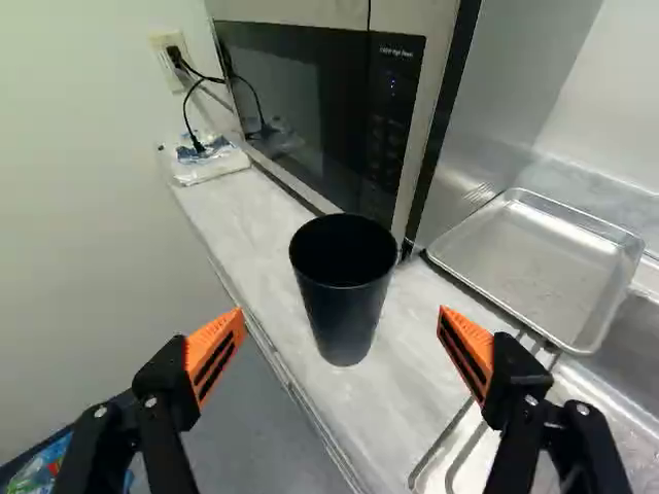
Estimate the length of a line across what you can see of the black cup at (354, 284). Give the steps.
Actual size ≈ 7.7 cm
Opposite edges: (302, 301), (392, 273)
Apparent size = sqrt((392 - 302)^2 + (301 - 273)^2) = 94 px
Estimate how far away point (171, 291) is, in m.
0.894
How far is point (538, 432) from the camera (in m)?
0.091
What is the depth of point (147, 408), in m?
0.100
